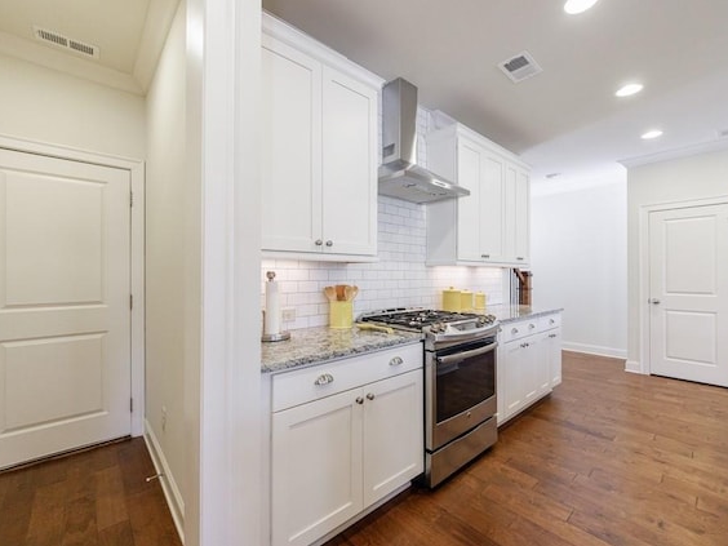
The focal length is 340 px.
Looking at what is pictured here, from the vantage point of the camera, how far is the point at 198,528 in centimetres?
120

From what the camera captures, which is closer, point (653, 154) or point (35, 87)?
point (35, 87)

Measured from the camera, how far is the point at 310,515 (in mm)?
1478

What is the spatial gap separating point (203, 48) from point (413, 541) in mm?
2254

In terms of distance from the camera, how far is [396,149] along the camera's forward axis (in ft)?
8.16

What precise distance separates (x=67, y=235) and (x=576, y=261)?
6.34m

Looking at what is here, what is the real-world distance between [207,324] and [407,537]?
1413mm

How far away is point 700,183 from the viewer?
12.9ft

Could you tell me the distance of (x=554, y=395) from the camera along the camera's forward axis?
140 inches

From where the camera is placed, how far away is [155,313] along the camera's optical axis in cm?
235

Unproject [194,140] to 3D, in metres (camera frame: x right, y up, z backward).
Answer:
(-0.64, 0.50, -1.29)

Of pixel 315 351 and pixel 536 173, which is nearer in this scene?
pixel 315 351

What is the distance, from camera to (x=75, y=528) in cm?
172

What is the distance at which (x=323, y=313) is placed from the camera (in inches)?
91.7

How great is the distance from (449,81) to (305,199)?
65.8 inches

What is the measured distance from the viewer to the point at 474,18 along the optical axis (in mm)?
1978

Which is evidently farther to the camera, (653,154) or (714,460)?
(653,154)

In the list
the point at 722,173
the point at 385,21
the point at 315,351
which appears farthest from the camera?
the point at 722,173

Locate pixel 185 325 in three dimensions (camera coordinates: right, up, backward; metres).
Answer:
(-0.76, -0.22, -1.45)

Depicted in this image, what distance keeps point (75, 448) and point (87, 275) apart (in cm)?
123

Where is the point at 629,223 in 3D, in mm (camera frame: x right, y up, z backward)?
(3491, 644, -4427)

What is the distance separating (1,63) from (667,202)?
6.34 m

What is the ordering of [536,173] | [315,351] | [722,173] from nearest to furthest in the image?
[315,351] → [722,173] → [536,173]
